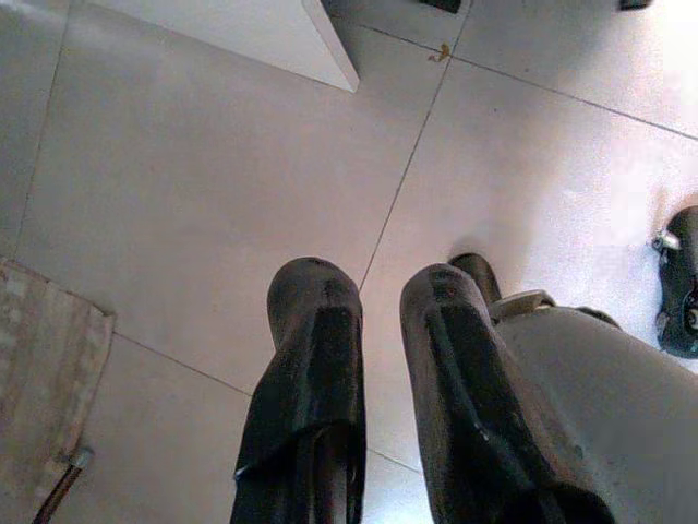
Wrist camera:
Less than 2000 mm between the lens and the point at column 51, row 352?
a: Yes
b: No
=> a
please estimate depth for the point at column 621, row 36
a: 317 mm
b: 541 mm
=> b
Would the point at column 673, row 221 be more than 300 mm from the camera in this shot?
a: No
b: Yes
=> b
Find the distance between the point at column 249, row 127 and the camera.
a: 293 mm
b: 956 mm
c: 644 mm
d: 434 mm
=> c
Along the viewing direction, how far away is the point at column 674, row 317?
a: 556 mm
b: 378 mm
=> a
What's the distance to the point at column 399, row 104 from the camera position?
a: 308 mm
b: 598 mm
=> b
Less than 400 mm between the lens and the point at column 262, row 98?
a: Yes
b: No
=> b
